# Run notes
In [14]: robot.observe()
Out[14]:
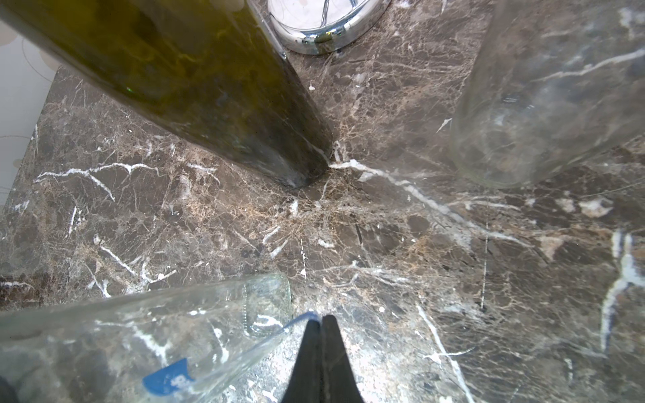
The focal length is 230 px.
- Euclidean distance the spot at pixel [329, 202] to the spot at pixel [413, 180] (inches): 3
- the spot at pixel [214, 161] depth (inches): 11
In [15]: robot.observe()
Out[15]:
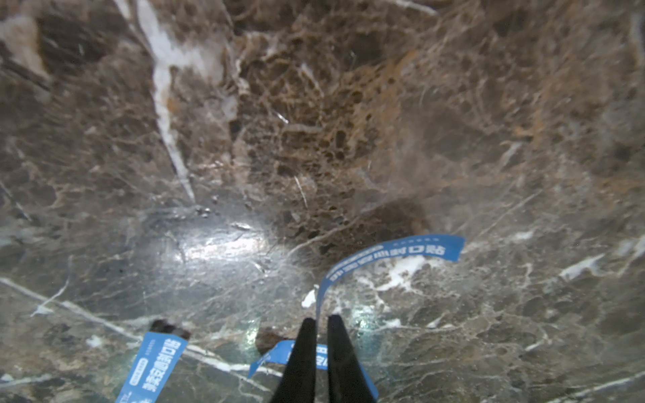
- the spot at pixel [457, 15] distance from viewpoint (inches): 3
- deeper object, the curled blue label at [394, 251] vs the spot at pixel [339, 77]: curled blue label at [394, 251]
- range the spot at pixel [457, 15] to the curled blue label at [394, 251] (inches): 3
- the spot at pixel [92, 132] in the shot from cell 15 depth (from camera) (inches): 3
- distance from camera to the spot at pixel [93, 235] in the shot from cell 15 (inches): 4
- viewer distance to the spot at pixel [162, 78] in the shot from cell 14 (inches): 3
